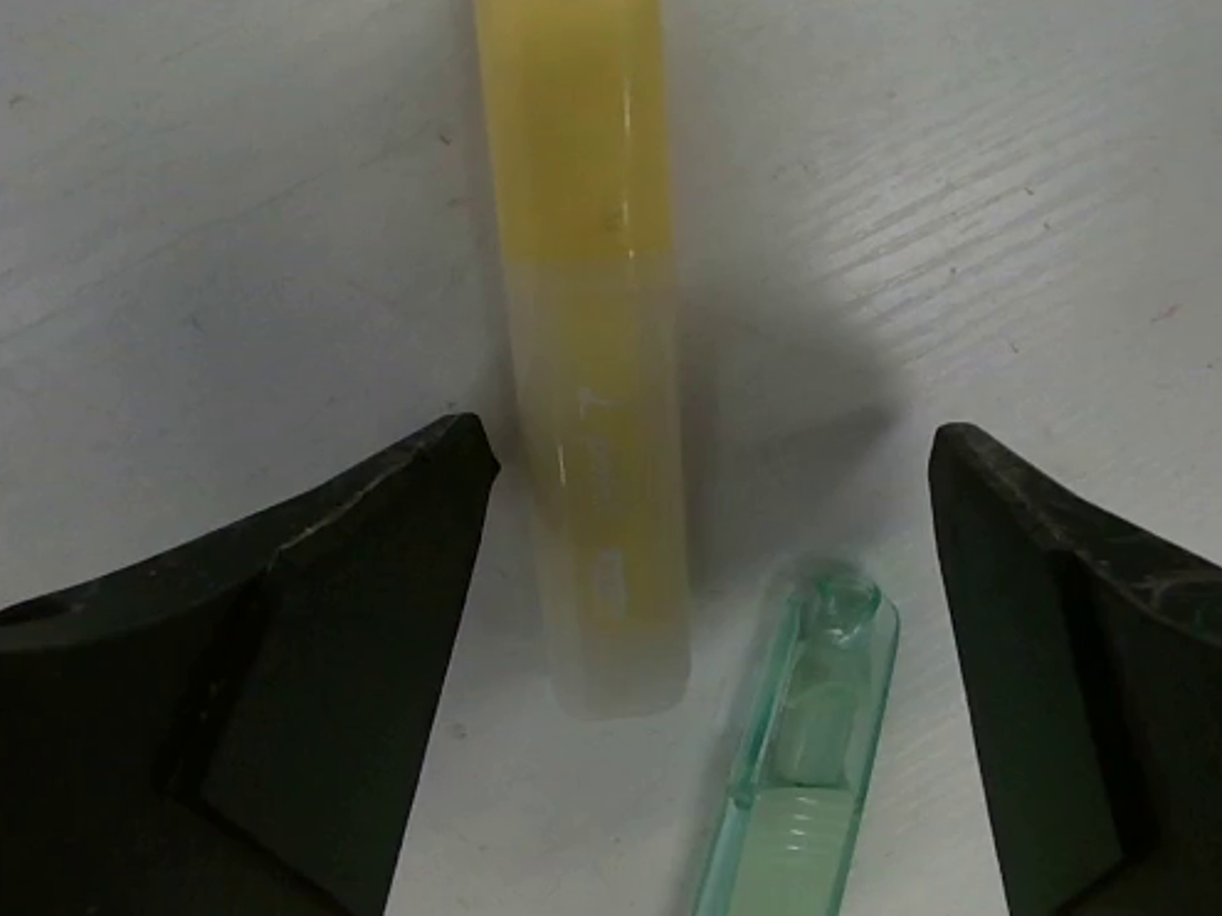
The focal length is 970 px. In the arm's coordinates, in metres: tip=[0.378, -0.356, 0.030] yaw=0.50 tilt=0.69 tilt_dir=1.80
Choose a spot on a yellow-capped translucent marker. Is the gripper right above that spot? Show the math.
Yellow-capped translucent marker: at (569, 3)
Going straight down, the gripper lands at: (695, 423)
Gap right in the image ≈ -0.018 m
Gap up in the image ≈ 0.063 m
Image right, in the arm's axes = (cos(yaw), sin(yaw)) = (cos(0.50), sin(0.50)) = (0.878, 0.479)
Image up, in the arm's axes = (-sin(yaw), cos(yaw)) = (-0.479, 0.878)
Move = gap right · image right + gap up · image up = -0.018 · (0.878, 0.479) + 0.063 · (-0.479, 0.878) = (-0.046, 0.047) m
Target = tip + move = (0.378, -0.356) + (-0.046, 0.047) = (0.332, -0.309) m
Distance to move = √((-0.046)² + 0.047²) = 0.066 m
Lined up (within 0.02 m)? 0.066 ≥ 0.02, so no
